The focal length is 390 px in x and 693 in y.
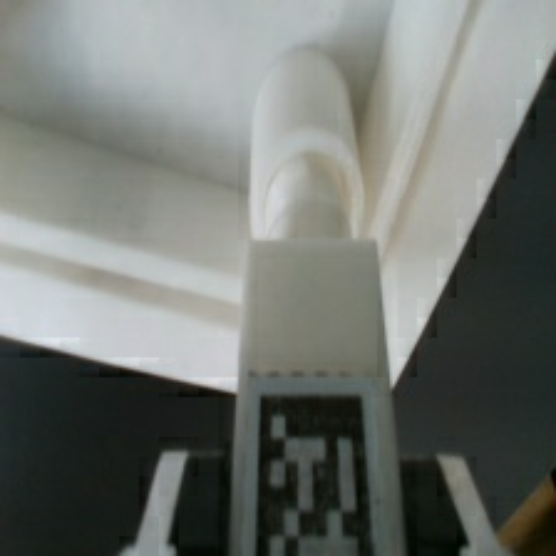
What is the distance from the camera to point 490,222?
153mm

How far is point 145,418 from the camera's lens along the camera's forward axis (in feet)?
0.646

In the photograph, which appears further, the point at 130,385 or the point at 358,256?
the point at 130,385

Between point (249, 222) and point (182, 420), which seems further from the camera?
point (182, 420)

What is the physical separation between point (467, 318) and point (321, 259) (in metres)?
0.124

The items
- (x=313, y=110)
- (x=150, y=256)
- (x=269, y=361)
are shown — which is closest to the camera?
(x=269, y=361)

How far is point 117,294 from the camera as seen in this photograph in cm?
12.3

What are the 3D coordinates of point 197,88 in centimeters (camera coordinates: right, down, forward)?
(-2.7, -3.3, 12.4)

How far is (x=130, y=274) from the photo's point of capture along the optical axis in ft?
0.399

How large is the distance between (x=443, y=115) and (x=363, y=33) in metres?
0.030

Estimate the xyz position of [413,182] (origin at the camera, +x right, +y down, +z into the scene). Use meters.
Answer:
(0.037, -0.014, 0.110)

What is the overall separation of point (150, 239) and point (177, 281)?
11 mm

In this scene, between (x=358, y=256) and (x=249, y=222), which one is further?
(x=249, y=222)

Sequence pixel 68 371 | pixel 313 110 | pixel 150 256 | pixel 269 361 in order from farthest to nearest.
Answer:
1. pixel 68 371
2. pixel 150 256
3. pixel 313 110
4. pixel 269 361

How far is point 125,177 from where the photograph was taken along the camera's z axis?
128mm

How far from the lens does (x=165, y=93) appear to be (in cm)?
12.5

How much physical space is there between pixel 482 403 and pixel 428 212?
11.8cm

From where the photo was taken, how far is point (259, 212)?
97 mm

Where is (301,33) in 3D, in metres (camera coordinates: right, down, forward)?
(0.006, -0.041, 0.119)

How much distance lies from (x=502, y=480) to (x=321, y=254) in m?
0.215

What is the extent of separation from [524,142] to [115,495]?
22.4 cm

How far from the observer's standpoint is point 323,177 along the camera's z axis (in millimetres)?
92

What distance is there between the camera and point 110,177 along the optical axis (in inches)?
4.99
